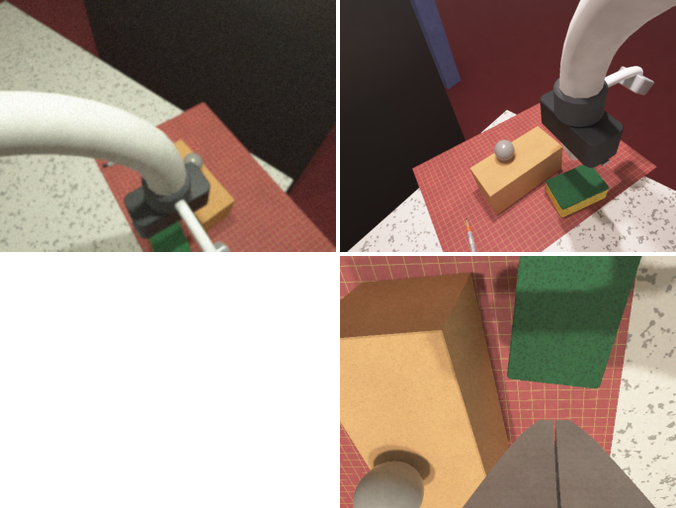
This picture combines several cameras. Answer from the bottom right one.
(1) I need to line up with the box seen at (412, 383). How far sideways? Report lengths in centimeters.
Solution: 7 to the left
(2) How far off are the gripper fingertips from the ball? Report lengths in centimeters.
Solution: 12
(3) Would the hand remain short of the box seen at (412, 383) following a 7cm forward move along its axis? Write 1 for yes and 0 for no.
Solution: 0
